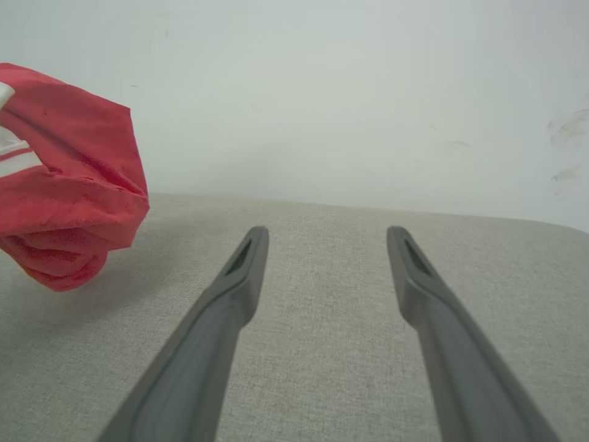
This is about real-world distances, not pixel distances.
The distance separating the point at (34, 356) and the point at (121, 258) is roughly one hundred twenty-six millimetres.
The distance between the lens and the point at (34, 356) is two hundred sixty-three millimetres.
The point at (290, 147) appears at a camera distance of six hundred six millimetres.
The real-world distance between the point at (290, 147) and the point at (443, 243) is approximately three hundred fifty-nine millimetres.
